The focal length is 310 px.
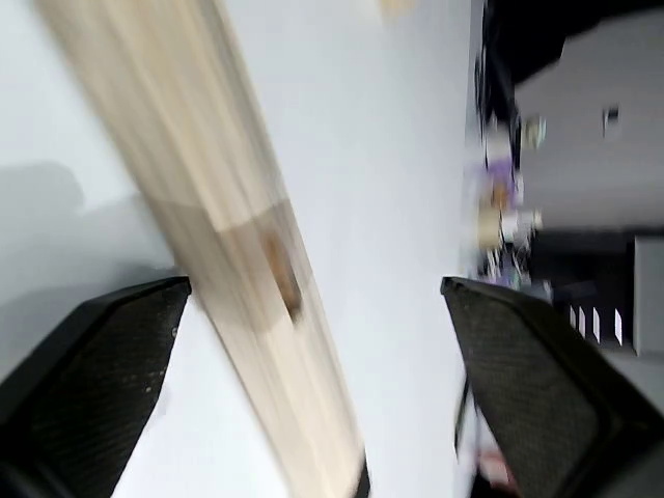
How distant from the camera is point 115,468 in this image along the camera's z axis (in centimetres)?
6.7

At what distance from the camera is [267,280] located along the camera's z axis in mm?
101

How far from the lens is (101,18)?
7.0 centimetres

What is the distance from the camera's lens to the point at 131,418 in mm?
72

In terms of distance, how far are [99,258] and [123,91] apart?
0.139ft

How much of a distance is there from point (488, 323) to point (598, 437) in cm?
3.3

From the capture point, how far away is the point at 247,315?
98 millimetres

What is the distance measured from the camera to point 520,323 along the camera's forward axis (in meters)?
0.07

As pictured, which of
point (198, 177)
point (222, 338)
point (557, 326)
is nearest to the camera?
point (557, 326)

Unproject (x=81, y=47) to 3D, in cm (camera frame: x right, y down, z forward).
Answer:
(-5.8, -5.3, 7.5)

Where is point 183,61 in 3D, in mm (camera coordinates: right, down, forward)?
(-35, -52, 80)

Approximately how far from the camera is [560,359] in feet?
0.18

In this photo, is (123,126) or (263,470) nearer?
(123,126)

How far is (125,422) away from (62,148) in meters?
0.07

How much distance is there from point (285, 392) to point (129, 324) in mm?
58

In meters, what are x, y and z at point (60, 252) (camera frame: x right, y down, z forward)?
(-0.064, -0.004, 0.077)

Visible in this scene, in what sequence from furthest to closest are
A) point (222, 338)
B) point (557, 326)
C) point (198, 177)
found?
point (222, 338)
point (198, 177)
point (557, 326)

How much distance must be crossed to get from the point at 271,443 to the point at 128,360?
0.271ft

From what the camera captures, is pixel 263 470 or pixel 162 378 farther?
pixel 263 470

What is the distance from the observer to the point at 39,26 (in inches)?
2.81

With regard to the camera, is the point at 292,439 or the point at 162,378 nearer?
the point at 162,378

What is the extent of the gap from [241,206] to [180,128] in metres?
0.03

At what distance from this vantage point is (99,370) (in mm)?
62
